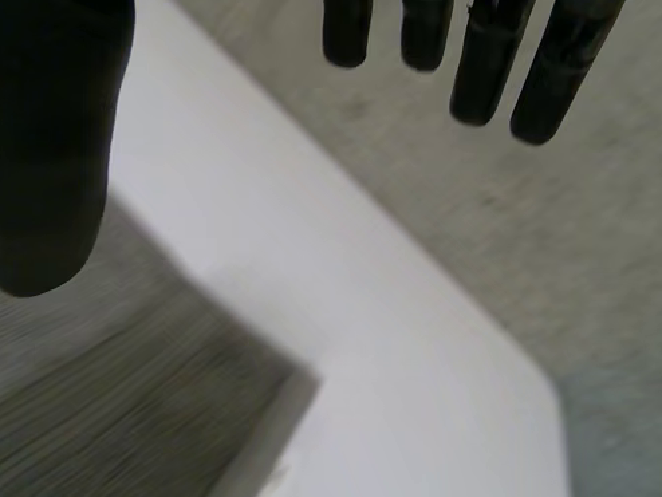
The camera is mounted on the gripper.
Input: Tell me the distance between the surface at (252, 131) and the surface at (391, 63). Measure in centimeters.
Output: about 19.6 cm
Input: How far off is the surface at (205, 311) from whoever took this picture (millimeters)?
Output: about 344 mm
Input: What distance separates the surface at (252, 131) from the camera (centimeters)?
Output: about 60.1 cm
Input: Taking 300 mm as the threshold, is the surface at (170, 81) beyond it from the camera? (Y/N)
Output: Y
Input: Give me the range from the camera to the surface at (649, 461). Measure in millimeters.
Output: about 694 mm
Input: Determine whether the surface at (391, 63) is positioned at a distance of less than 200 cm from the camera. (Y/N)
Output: Y
